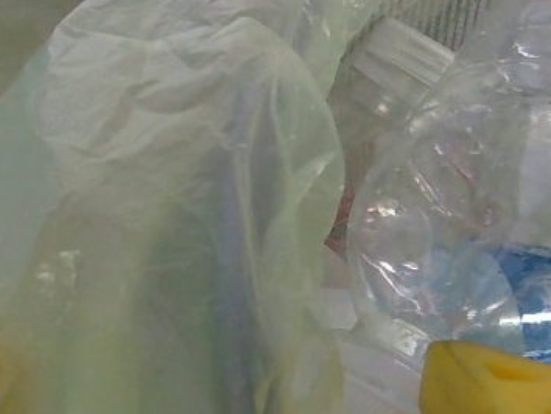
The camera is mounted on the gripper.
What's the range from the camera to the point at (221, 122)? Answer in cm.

Depth: 8.4 centimetres.

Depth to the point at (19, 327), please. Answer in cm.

I'd estimate 7.1 centimetres.

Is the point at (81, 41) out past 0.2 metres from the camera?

no

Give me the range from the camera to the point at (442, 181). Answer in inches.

About 6.5 inches.

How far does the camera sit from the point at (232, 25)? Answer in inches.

Roughly 3.4 inches.

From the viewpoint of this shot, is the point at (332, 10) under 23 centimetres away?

yes

